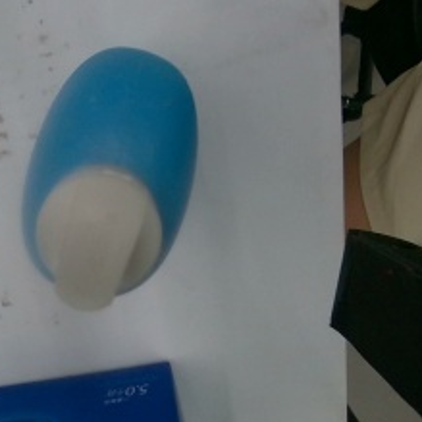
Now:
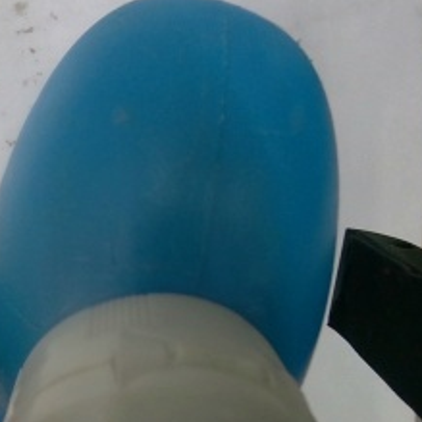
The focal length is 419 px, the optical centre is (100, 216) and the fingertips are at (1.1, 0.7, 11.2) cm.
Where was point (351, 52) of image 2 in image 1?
[281, 75]
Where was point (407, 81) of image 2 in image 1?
[321, 99]
